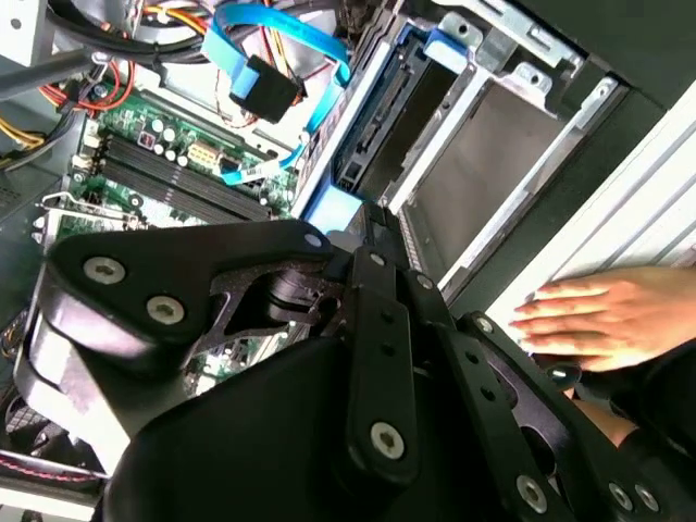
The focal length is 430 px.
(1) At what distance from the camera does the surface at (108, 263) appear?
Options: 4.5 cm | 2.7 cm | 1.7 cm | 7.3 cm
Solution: 7.3 cm
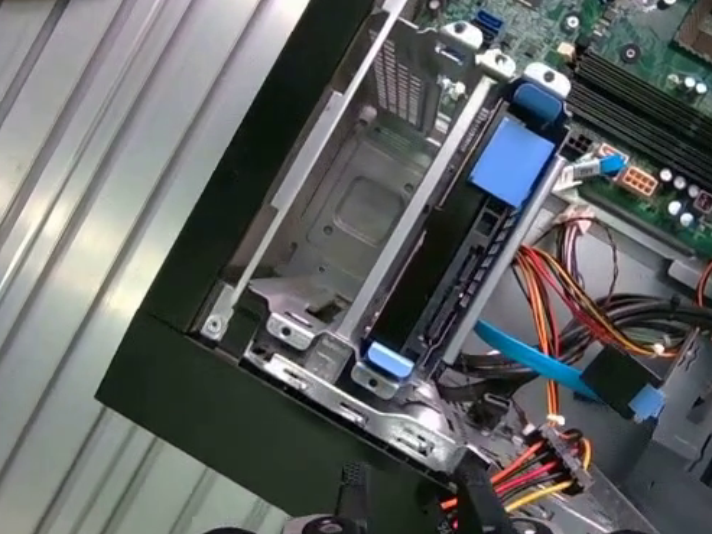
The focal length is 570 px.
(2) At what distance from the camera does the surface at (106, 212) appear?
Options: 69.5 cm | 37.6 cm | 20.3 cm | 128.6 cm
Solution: 37.6 cm
